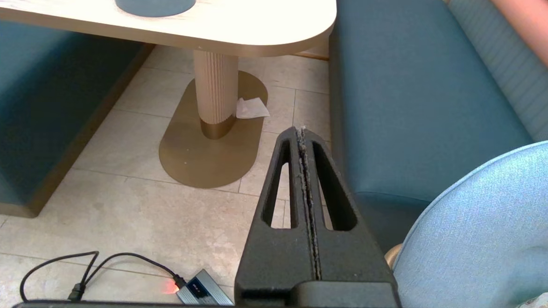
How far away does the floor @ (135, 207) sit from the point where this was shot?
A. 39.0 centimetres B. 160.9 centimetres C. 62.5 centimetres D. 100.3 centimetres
D.
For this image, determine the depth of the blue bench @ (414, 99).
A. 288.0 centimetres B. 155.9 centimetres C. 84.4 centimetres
C.
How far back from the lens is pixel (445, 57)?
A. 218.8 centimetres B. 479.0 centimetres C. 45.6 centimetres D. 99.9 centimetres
D.
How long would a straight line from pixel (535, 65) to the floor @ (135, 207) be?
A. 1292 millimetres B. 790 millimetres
A.
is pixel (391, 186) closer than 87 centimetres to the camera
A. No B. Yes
B.
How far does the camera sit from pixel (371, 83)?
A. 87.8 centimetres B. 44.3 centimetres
A.
